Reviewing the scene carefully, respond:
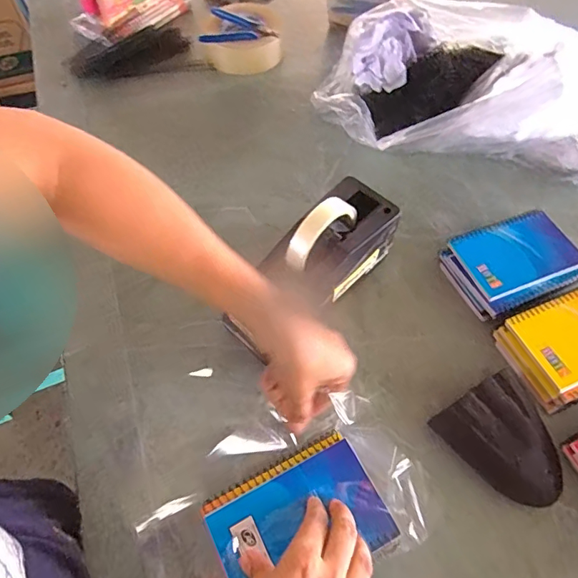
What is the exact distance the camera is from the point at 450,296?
0.550m

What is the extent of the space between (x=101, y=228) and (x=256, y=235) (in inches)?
12.60

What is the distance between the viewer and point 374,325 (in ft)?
1.721

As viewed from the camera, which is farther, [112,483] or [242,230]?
[242,230]

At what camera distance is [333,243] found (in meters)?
0.465

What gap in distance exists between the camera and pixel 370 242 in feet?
1.579

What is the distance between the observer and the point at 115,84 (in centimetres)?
74.8

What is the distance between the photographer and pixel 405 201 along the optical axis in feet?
2.039

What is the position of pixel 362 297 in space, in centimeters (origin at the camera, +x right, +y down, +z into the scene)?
(8.2, 0.9, 53.9)

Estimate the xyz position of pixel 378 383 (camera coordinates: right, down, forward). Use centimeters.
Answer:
(9.0, 9.5, 48.9)

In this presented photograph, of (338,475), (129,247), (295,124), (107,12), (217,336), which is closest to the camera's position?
(129,247)

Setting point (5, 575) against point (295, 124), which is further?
point (295, 124)

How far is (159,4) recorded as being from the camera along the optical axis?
0.832 metres

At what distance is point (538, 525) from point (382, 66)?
586mm

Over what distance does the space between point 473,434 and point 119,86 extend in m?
0.717

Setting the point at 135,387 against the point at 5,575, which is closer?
the point at 5,575

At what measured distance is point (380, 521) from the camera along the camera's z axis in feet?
1.229

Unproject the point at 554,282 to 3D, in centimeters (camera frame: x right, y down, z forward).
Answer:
(29.2, -0.9, 52.9)

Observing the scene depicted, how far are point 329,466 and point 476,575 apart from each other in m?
0.152

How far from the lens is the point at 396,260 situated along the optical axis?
565 millimetres

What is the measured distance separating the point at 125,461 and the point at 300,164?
1.394 feet

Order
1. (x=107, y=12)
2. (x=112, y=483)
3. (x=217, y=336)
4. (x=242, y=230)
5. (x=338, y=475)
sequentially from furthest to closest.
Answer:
(x=107, y=12) > (x=242, y=230) > (x=217, y=336) > (x=112, y=483) > (x=338, y=475)

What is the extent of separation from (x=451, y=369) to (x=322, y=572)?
26.7 centimetres
